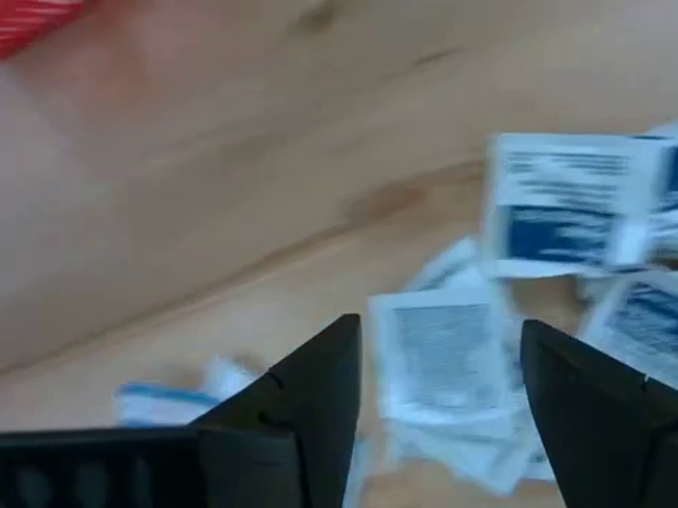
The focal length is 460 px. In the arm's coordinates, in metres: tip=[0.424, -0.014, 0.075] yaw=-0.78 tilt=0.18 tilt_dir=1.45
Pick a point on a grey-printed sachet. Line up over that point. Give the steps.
Grey-printed sachet: at (434, 352)
Spot straight below the gripper: (449, 287)
Offset right in the picture ≈ -0.004 m
Offset up in the picture ≈ -0.021 m
Picture right, in the arm's axes = (cos(yaw), sin(yaw)) = (cos(-0.78), sin(-0.78)) = (0.711, -0.703)
Picture up, in the arm's axes = (-sin(yaw), cos(yaw)) = (0.703, 0.711)
Move = offset right × picture right + offset up × picture up = -0.004 × (0.711, -0.703) + (-0.021) × (0.703, 0.711) = (-0.018, -0.012) m
Target = tip + move = (0.424, -0.014) + (-0.018, -0.012) = (0.406, -0.026) m
Distance to move = √((-0.018)² + (-0.012)²) = 0.022 m
Already lined up (within 0.02 m)? 0.022 ≥ 0.02, so no
